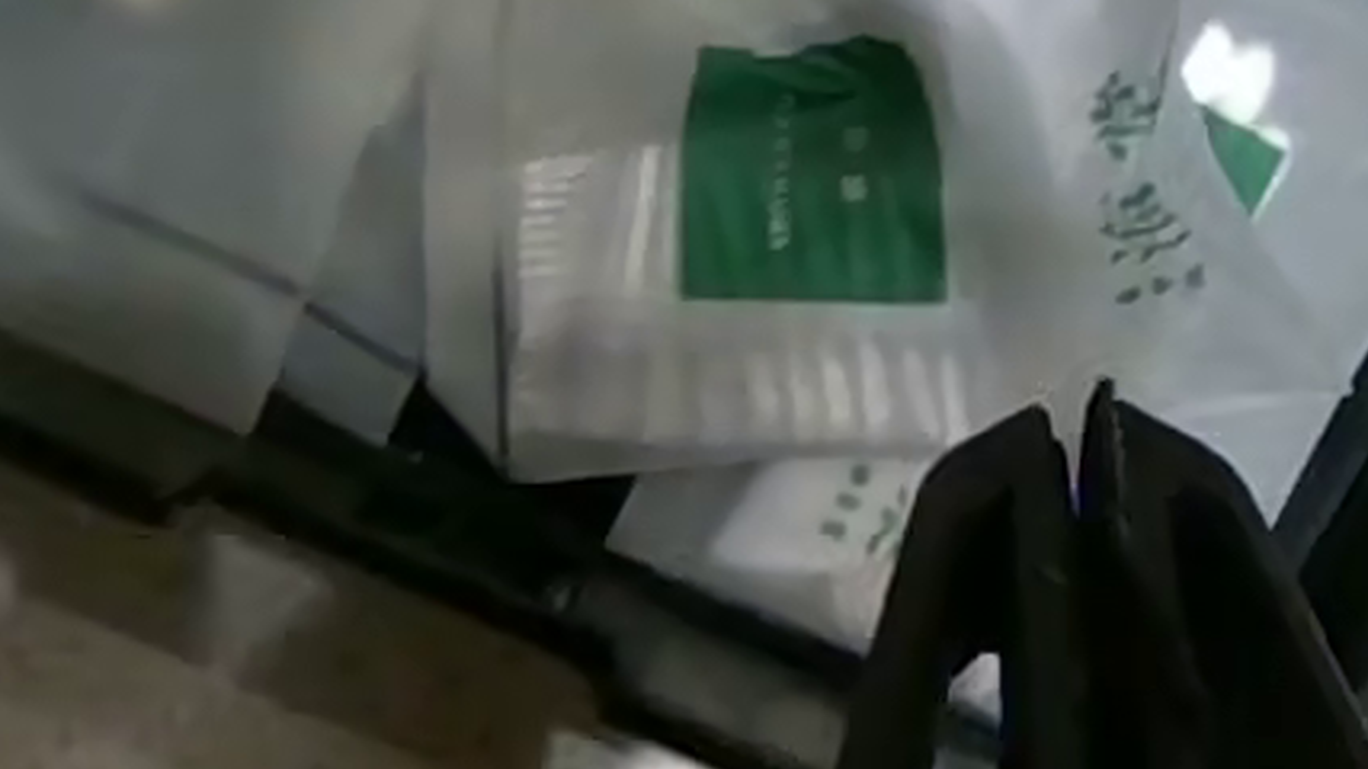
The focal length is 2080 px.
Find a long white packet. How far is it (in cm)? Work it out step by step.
Position in the image: (821, 219)
Endpoints: (426, 161), (1185, 125)
Span in the image = √((1185 - 426)² + (161 - 125)²) = 760 px
Actual span ≈ 7.9 cm
Distance from the camera = focal length · actual span / span in the image = 2080 · 7.9 / 760 = 21.6 cm
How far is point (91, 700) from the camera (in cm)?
24.5
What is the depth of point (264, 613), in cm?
24.6
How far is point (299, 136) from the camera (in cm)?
20.5
